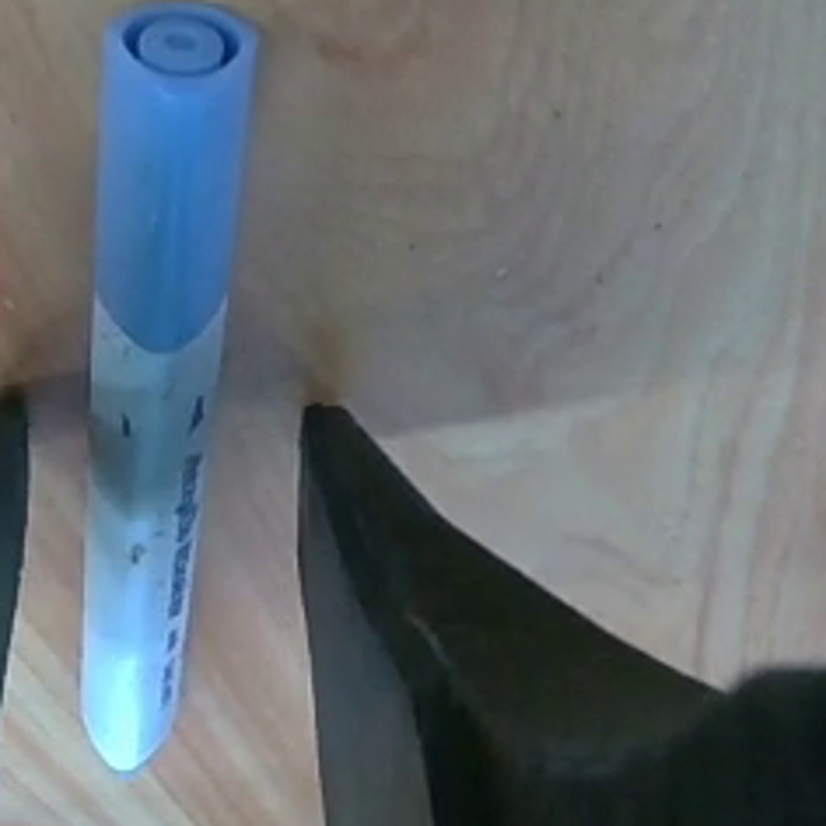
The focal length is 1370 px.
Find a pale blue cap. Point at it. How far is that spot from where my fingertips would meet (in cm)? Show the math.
Where the fingertips would meet: at (158, 439), depth ~ 14.9 cm
Pale blue cap: at (176, 57), depth ~ 10.8 cm
Ahead = object depth - fingertip depth = 10.8 - 14.9 = -4.1 cm
Right of the fingertips ~ 0.3 cm
Down from the fingertips ~ -3.6 cm
Straight-line distance = sqrt(ahead**2 + right**2 + down**2) = sqrt((-4.1)**2 + 0.3**2 + (-3.6)**2) = 5.5 cm
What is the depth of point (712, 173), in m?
0.124
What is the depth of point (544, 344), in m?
0.141
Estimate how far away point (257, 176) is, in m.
0.125
